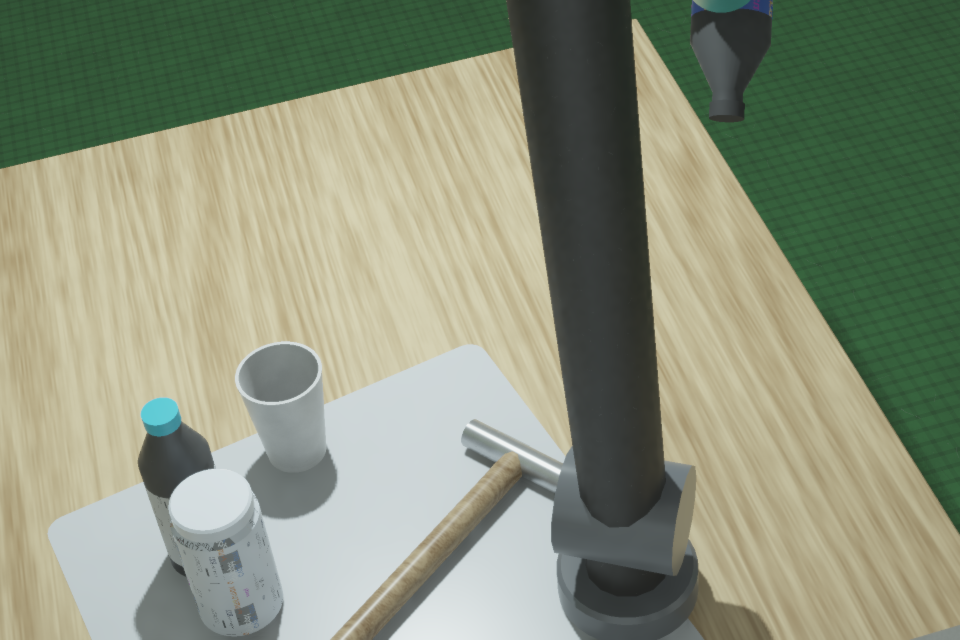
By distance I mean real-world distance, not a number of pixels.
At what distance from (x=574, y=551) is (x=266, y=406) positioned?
306 millimetres

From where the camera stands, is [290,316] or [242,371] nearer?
[242,371]

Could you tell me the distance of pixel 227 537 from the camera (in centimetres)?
132.0

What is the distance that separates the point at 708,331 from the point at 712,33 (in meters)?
0.311

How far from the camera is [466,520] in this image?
144.6 centimetres

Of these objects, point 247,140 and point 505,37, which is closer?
point 247,140

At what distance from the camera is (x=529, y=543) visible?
1451 mm

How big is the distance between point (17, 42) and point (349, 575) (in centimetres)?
248.5

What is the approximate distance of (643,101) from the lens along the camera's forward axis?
6.149 ft

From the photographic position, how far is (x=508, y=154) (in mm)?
1828

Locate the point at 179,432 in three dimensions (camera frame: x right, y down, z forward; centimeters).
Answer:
(-24.0, 9.0, 136.0)

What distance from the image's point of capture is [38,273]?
1.756m

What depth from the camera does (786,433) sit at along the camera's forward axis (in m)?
1.514

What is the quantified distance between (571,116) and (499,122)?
0.926 m

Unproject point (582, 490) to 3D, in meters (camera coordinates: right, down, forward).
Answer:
(0.077, 0.128, 1.285)

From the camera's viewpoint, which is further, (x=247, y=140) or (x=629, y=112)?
(x=247, y=140)

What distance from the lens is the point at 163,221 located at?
1.798 metres

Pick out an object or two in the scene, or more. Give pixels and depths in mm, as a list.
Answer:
- hammer (454, 523): 1441 mm
- cup (290, 420): 1471 mm
